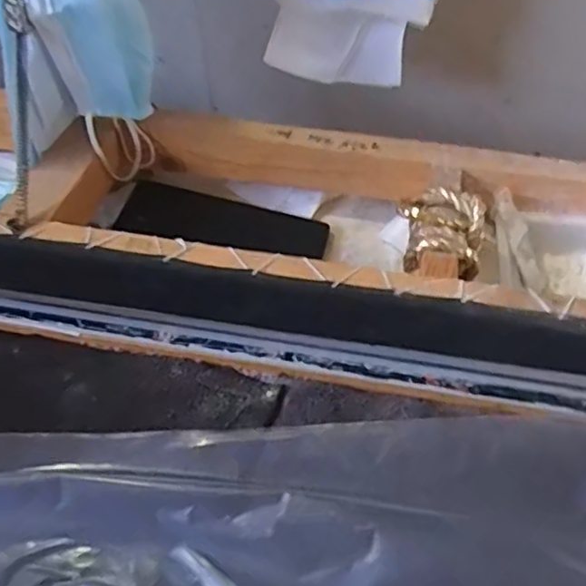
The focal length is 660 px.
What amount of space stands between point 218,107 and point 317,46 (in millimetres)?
226

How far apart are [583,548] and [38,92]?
17.34 inches

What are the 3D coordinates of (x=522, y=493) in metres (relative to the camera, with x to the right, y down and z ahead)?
(0.134, 0.117, 0.381)

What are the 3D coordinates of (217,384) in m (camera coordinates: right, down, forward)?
(-0.051, 0.062, 0.449)

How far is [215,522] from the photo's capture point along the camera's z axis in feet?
1.25

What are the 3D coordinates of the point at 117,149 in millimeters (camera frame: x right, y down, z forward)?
(-137, -112, 518)

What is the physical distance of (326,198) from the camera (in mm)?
555

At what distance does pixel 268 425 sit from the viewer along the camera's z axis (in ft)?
1.40

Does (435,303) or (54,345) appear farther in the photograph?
(54,345)

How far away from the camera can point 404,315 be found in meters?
0.40

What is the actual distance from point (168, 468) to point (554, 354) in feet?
0.81

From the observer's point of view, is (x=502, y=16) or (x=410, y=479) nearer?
(x=410, y=479)

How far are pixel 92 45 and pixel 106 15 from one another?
0.02m

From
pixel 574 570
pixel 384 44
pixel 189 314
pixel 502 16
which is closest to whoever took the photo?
pixel 574 570

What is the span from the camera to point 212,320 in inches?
17.40

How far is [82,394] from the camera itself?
449 mm

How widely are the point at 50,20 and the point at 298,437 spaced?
296 mm

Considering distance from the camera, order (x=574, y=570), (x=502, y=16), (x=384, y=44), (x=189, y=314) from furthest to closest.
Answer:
1. (x=502, y=16)
2. (x=384, y=44)
3. (x=189, y=314)
4. (x=574, y=570)

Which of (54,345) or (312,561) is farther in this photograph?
(54,345)

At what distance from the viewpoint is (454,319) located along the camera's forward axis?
1.291 feet

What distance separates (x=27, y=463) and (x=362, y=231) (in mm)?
294

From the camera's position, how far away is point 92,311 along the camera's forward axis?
459mm

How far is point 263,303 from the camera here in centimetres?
41.2
